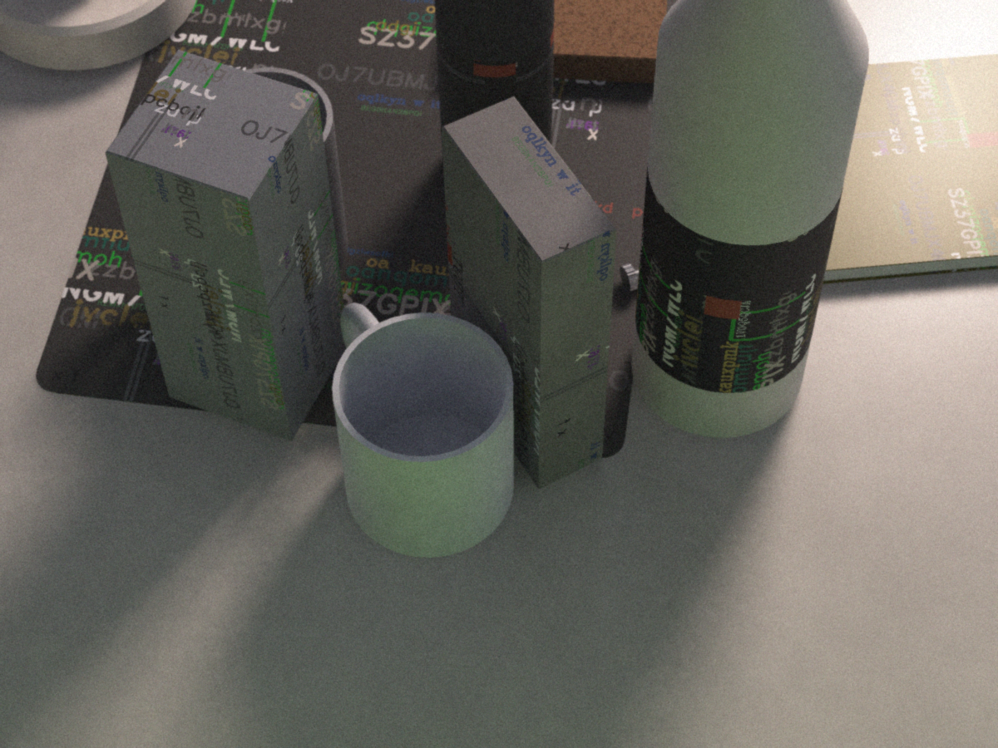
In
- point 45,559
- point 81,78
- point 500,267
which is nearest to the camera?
point 500,267

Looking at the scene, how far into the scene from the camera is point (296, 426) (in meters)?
0.984

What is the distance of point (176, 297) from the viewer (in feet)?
3.013

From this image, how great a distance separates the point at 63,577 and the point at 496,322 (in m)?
0.243

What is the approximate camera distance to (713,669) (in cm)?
91.2

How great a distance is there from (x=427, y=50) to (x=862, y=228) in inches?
10.87

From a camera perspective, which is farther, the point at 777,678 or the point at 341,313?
the point at 341,313

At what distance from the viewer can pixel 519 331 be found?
885 millimetres

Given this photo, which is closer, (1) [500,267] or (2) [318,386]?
(1) [500,267]

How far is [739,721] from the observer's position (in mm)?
897

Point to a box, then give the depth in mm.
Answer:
(532, 281), 838 mm

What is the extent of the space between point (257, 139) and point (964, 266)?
0.404 meters

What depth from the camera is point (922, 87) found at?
3.615 feet

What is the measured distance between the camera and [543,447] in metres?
0.937

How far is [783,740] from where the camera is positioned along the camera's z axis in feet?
2.925

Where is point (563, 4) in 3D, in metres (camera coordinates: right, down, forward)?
(0.037, -0.213, 1.129)

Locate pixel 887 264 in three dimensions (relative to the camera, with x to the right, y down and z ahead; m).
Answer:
(0.204, -0.057, 1.031)

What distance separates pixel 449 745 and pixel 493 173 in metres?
0.261
